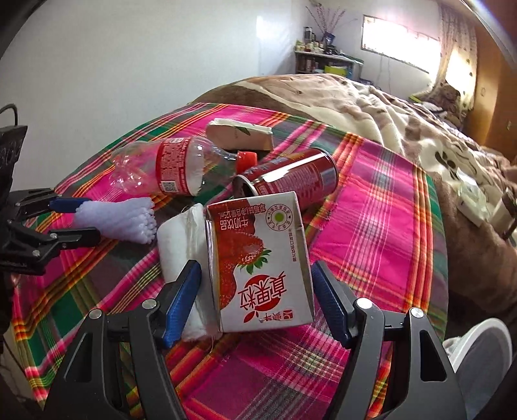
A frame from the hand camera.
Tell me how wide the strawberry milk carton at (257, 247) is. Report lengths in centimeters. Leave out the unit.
5.2

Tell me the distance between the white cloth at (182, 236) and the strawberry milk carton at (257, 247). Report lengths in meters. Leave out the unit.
0.065

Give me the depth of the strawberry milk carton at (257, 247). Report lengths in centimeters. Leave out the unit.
10.3

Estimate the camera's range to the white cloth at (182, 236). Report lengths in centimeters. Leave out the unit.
13.9

